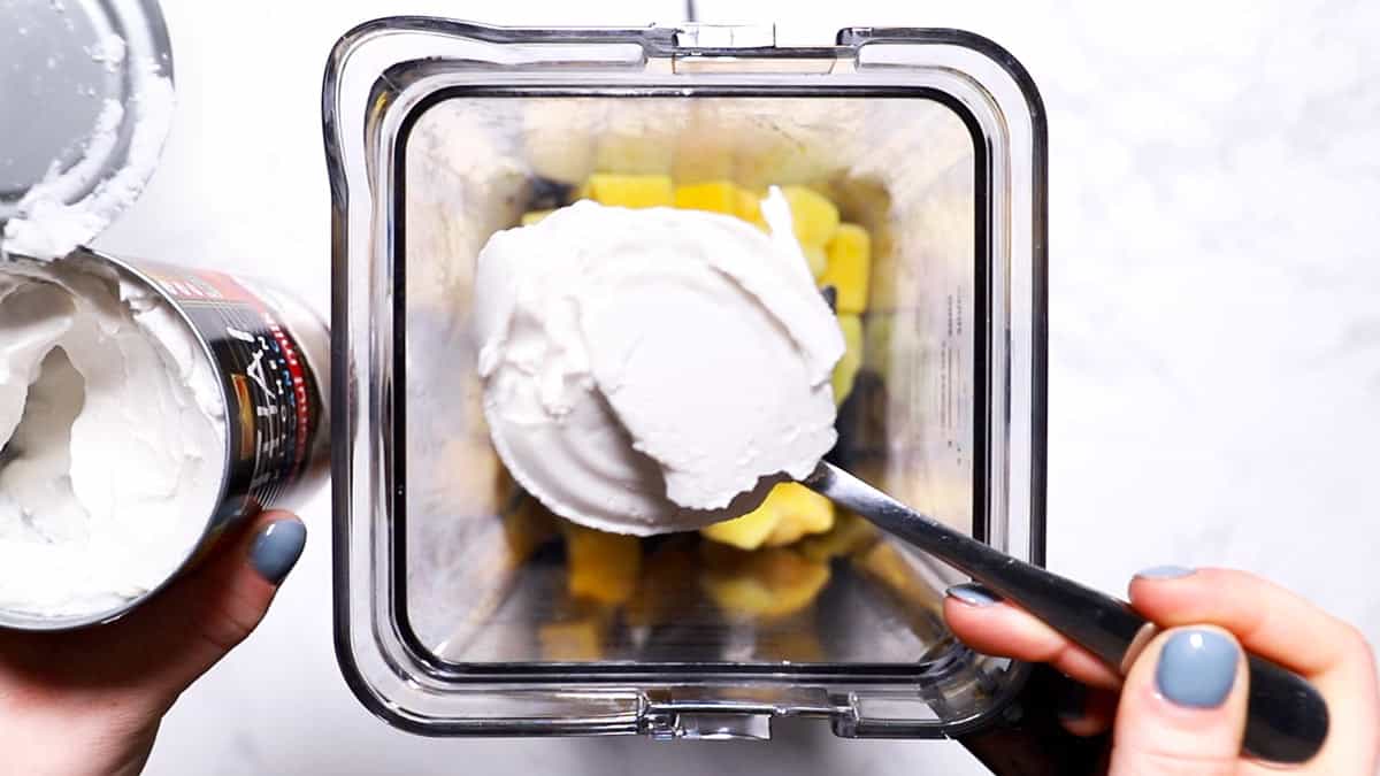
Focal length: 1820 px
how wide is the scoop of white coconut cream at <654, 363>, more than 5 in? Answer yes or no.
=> no
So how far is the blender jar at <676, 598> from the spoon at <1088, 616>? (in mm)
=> about 112 mm
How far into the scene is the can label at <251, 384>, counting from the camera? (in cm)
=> about 39 cm
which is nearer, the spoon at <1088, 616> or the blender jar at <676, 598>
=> the spoon
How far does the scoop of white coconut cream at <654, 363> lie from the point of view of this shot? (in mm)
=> about 415 mm
